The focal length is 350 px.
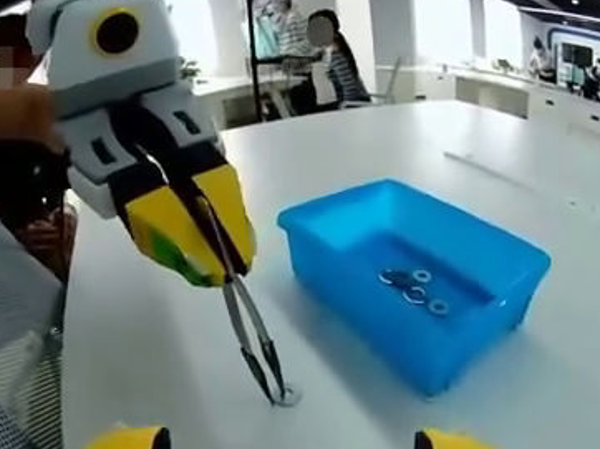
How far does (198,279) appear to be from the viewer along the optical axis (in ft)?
0.410

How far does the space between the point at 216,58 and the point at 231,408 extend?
168.10 inches

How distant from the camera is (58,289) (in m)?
0.292

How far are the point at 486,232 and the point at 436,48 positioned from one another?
5263 mm

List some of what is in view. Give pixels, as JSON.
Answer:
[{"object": "slim metal tweezers", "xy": [254, 333]}]

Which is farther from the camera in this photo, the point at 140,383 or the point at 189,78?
the point at 189,78

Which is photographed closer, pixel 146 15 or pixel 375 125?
pixel 146 15

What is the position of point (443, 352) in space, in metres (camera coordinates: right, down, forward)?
(0.067, 0.057, 0.144)

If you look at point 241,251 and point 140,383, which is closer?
point 241,251

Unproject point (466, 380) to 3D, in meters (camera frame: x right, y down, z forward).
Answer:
(0.099, 0.088, 0.174)

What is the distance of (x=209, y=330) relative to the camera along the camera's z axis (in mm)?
231

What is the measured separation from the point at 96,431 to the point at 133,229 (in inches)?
5.14

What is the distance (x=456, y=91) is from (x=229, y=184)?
3.382 meters

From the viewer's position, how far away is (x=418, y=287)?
0.821 feet

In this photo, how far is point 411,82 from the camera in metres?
3.502

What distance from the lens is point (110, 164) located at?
140mm

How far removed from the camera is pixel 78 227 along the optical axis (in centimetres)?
42.2

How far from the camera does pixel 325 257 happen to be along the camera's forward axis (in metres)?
0.221
